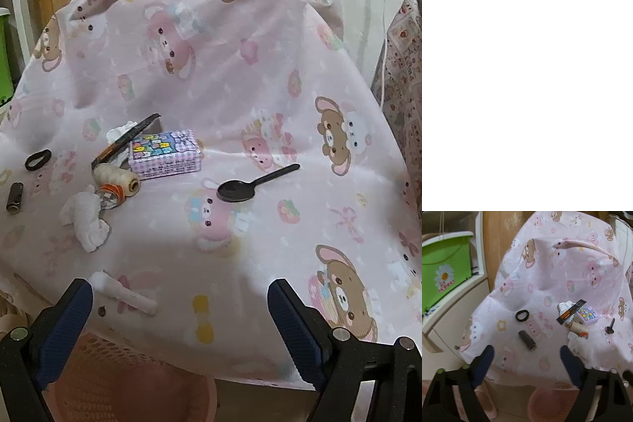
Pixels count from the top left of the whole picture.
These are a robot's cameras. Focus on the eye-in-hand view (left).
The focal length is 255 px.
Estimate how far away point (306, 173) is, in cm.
26.3
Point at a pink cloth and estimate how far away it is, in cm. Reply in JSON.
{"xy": [222, 78], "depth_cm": 23.5}
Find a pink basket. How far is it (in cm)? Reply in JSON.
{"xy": [131, 401], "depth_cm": 43.3}
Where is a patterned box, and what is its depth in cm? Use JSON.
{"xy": [166, 154], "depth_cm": 25.0}
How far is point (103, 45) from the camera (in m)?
0.251
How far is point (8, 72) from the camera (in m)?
0.503
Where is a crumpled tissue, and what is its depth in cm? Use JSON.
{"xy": [87, 219], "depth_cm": 20.4}
